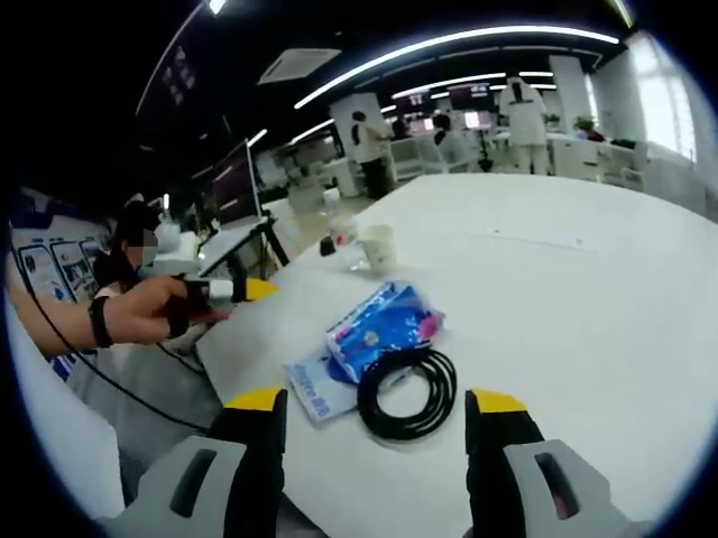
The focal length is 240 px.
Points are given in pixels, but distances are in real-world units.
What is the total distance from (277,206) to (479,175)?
5.276 feet

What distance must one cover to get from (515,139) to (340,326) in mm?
2841

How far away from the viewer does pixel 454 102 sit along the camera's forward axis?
2472 mm

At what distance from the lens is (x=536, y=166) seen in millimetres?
2039

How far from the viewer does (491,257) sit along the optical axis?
411mm

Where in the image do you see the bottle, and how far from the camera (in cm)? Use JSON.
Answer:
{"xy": [342, 238], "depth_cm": 47.6}

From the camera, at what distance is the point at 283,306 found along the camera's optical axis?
0.49 meters

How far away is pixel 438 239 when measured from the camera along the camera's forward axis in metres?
0.53

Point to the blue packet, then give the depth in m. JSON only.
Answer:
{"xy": [381, 325], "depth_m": 0.310}

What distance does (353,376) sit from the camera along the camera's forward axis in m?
0.27

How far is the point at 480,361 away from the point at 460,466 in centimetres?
13.1

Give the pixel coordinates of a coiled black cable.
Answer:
[406, 390]

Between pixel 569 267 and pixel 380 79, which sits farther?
pixel 380 79

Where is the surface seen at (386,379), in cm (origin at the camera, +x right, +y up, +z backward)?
(1.9, -11.9, -26.5)

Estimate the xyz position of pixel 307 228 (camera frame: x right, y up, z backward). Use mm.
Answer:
(-949, 789, -3454)

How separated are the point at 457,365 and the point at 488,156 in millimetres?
3133

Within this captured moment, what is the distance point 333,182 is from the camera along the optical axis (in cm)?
429.1

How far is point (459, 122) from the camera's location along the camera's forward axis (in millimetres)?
2658

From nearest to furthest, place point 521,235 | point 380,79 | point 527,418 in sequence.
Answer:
point 527,418
point 521,235
point 380,79

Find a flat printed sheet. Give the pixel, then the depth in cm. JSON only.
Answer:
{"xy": [314, 387], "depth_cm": 28.0}

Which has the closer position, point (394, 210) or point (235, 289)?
point (235, 289)
